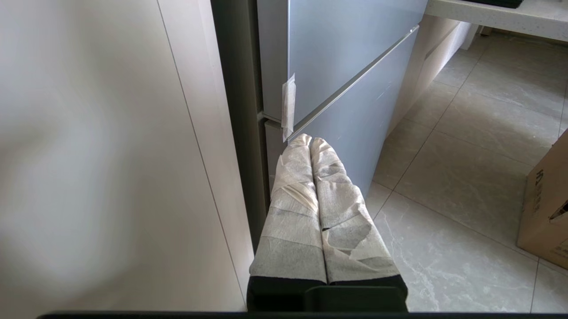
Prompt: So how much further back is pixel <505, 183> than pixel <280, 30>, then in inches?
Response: 40.7 inches

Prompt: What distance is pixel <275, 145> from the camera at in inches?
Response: 18.3 inches

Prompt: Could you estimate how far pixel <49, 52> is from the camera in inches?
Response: 8.1 inches

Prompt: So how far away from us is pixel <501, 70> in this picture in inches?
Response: 81.7 inches

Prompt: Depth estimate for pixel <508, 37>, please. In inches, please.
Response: 95.6 inches

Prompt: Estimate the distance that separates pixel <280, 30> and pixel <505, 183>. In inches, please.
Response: 59.3 inches

